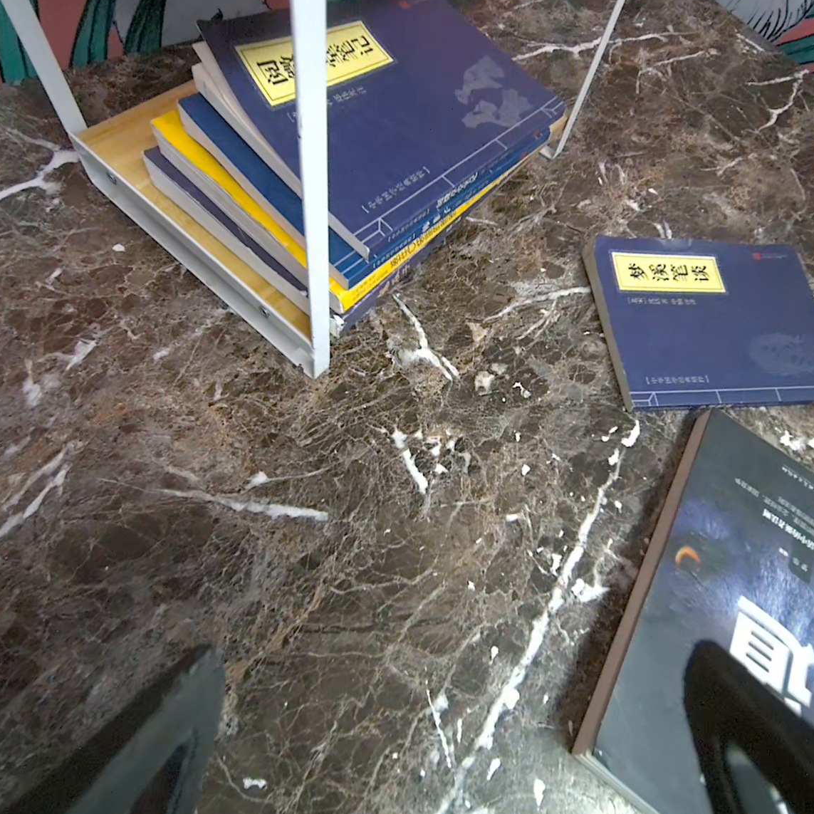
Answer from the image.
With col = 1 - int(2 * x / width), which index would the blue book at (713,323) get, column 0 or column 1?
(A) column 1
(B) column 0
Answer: (B) column 0
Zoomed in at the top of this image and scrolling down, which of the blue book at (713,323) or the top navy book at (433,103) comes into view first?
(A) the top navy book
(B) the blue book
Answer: (A) the top navy book
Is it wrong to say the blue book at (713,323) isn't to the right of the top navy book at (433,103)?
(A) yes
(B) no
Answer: (A) yes
